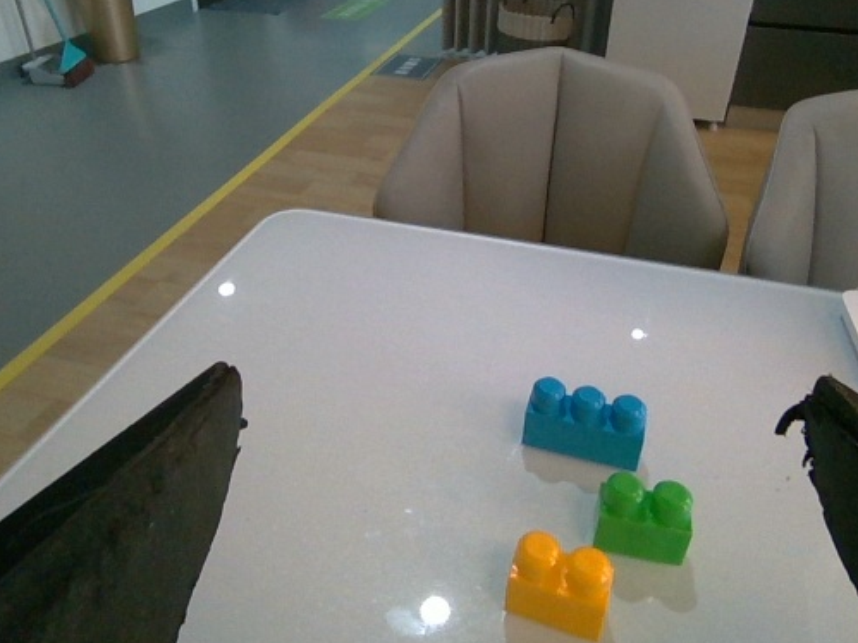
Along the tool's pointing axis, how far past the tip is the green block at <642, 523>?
231 millimeters.
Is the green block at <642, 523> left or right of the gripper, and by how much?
Right: 119 millimeters.
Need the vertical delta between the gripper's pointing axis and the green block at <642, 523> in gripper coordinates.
Down: 325 millimeters.
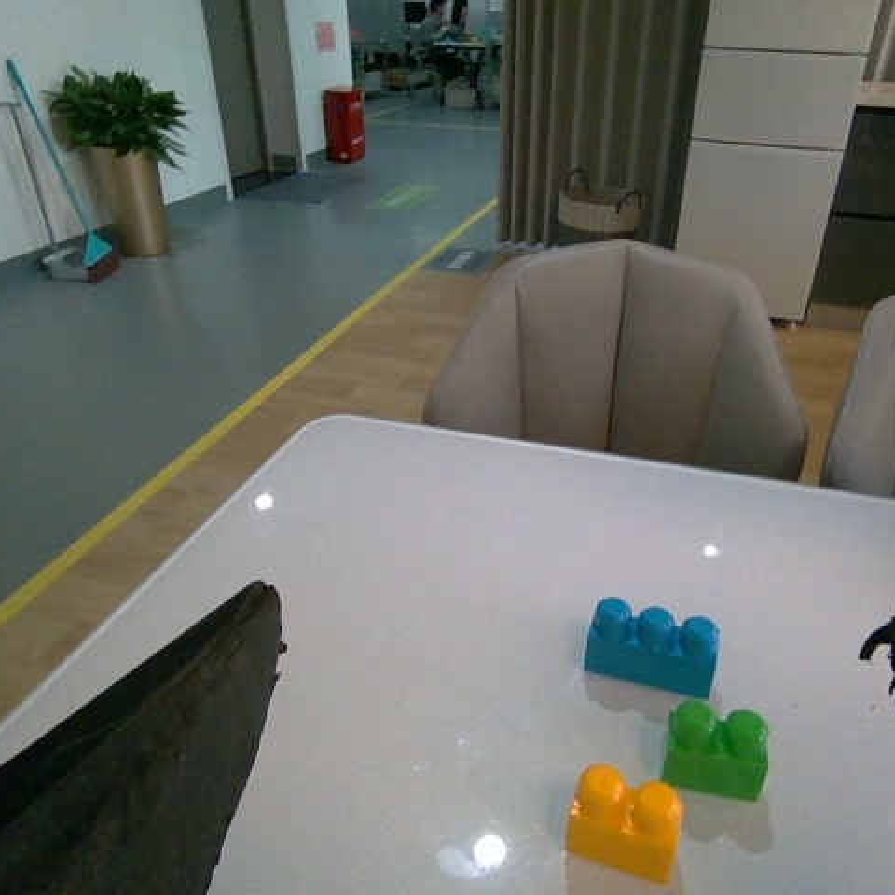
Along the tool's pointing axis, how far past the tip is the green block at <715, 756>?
231 millimeters.
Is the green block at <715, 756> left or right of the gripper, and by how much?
Right: 119 millimeters.
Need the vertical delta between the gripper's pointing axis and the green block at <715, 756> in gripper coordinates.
Down: 324 millimeters.
